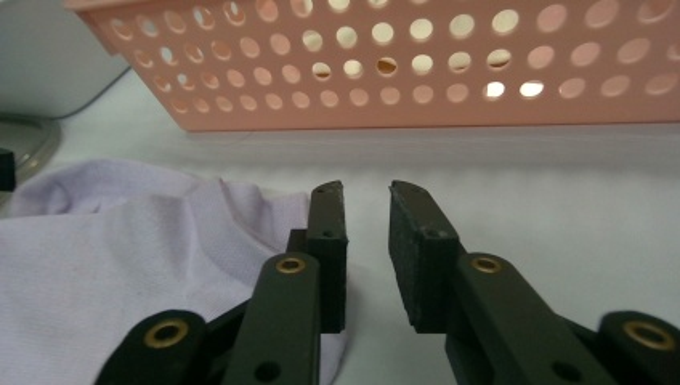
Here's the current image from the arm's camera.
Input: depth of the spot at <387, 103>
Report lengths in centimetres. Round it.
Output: 17 cm.
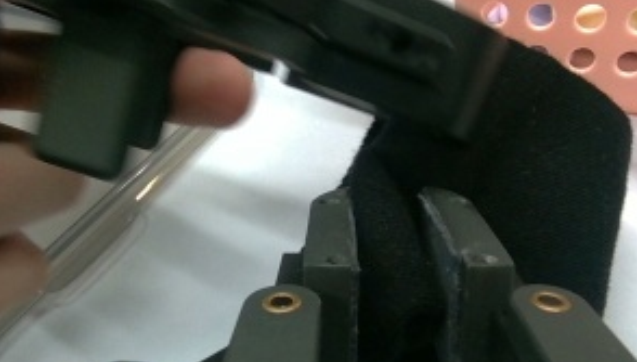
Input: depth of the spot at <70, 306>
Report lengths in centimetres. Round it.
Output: 16 cm.
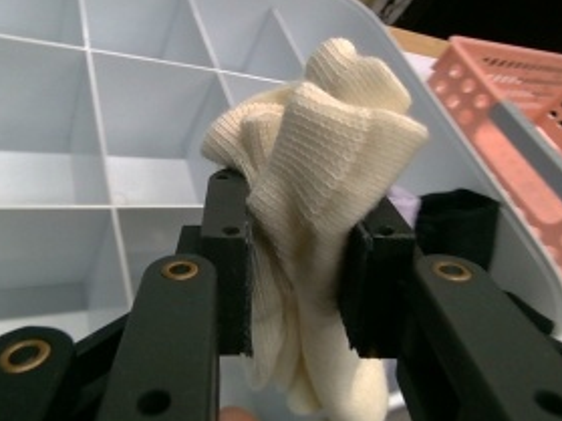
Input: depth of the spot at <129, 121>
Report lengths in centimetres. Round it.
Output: 21 cm.
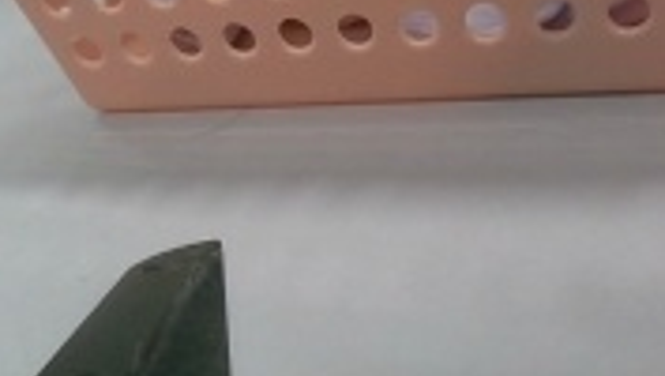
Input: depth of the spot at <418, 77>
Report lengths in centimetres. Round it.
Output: 19 cm.
